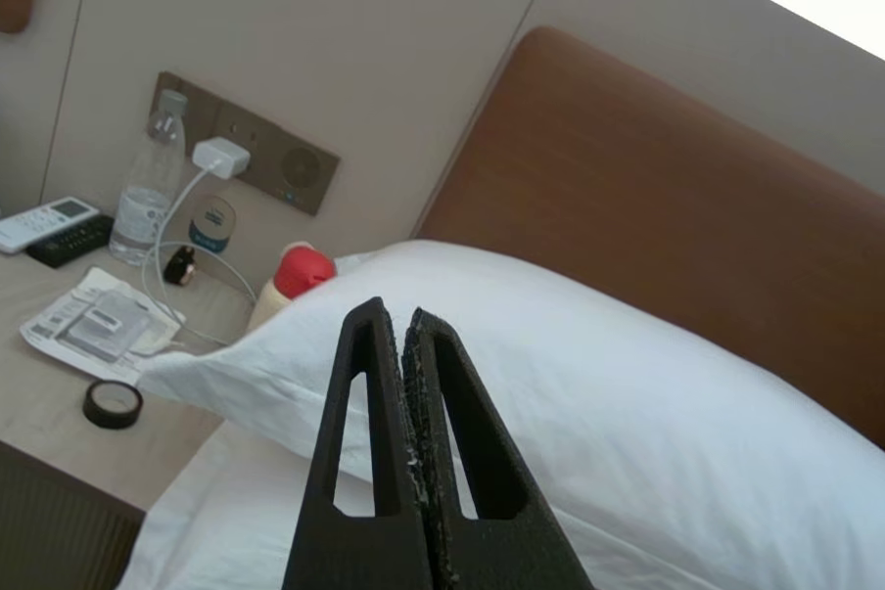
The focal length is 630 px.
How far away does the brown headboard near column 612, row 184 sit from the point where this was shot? 79.6 centimetres
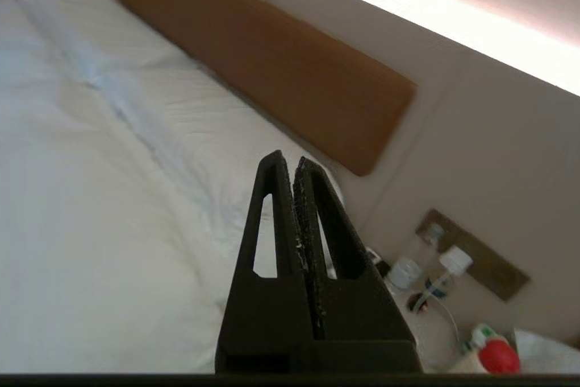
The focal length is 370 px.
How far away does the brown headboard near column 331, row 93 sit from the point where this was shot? 109.4 centimetres
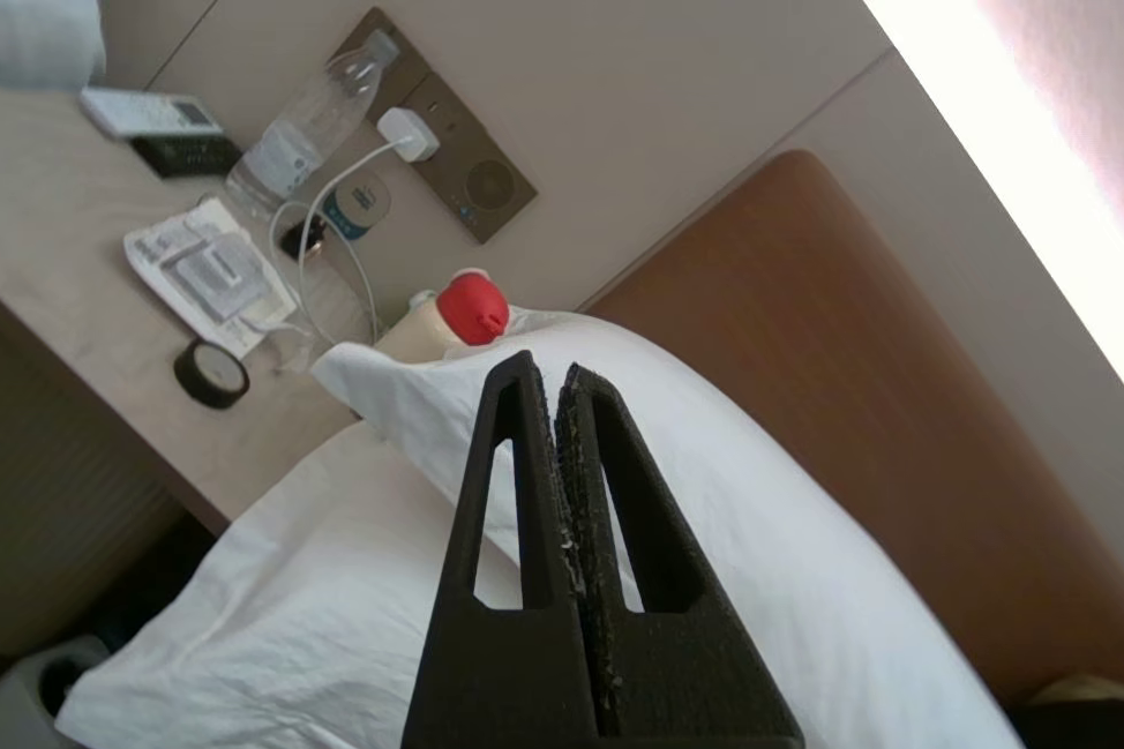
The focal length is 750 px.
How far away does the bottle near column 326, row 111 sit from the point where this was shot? 82.9 centimetres
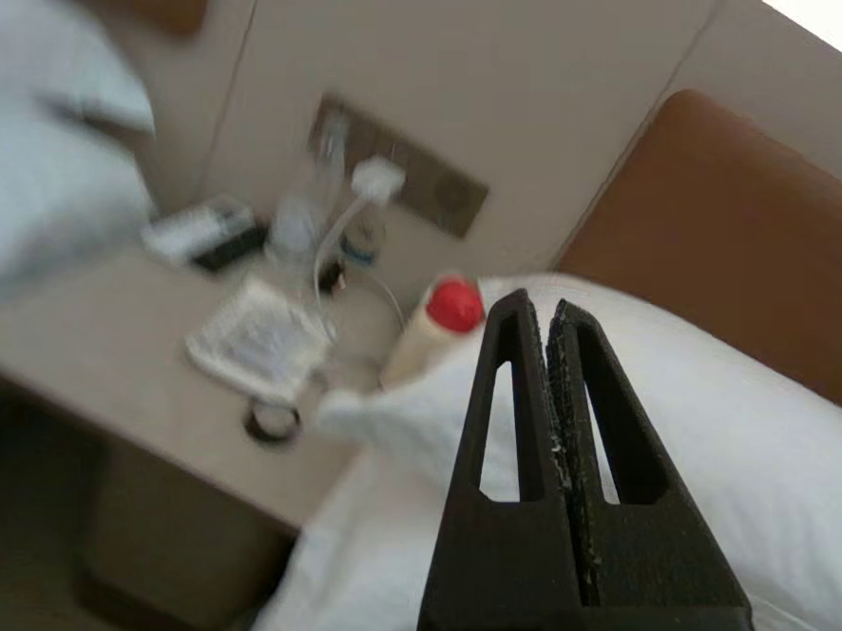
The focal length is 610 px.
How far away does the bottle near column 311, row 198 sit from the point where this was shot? 92.5 centimetres
